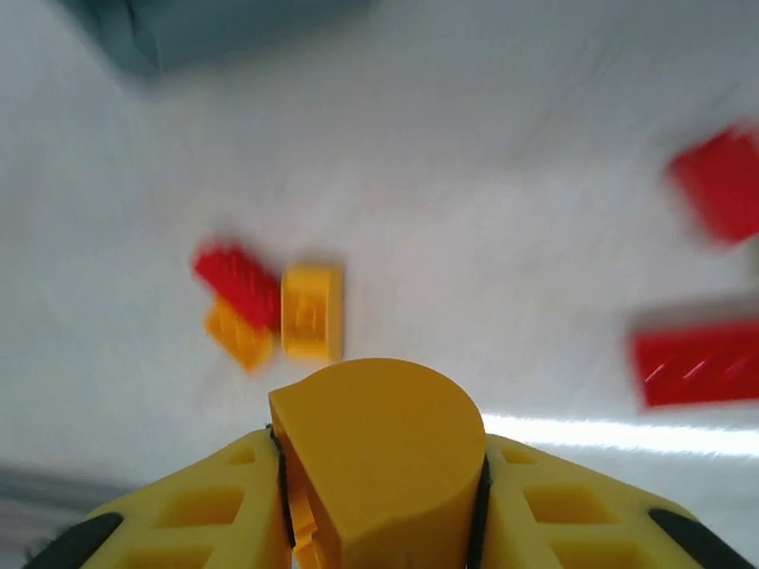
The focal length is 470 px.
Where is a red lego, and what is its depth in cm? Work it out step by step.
Location: (705, 364)
Edges: (694, 327), (699, 402)
Span in pixels = √((699 - 694)² + (402 - 327)²) = 75 px
Physical span ≈ 3.3 cm
Depth = focal length · physical span / span in pixels = 470 · 3.3 / 75 = 20.7 cm
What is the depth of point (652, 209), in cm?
22.1
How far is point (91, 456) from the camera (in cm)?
39.2
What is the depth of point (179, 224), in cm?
32.8
